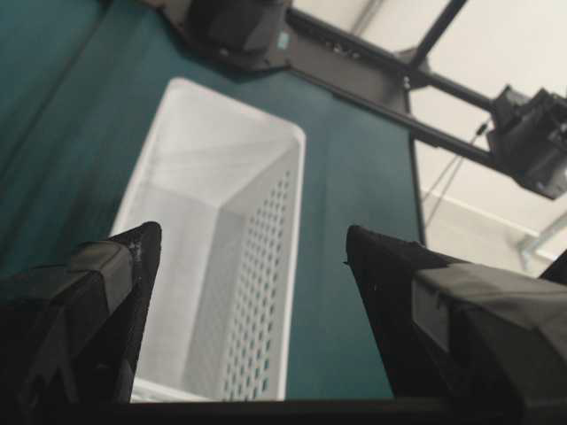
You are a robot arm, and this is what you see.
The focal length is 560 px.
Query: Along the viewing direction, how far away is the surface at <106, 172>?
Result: 56.1 cm.
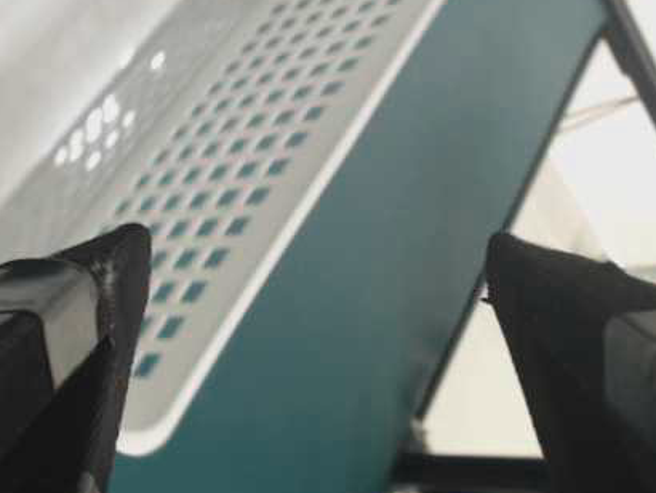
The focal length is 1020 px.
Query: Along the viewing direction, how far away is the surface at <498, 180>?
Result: 65.4 cm.
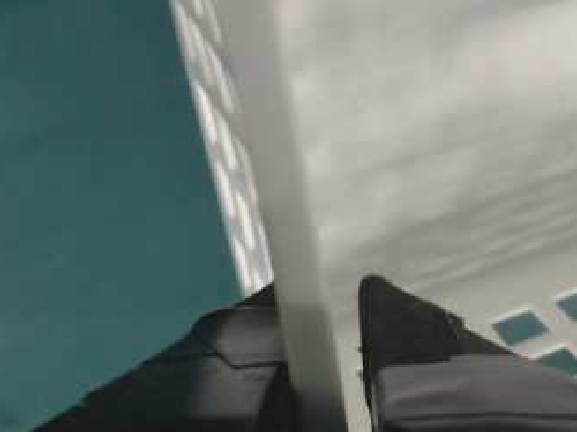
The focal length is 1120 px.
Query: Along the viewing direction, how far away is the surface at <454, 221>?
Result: 24.4 cm.
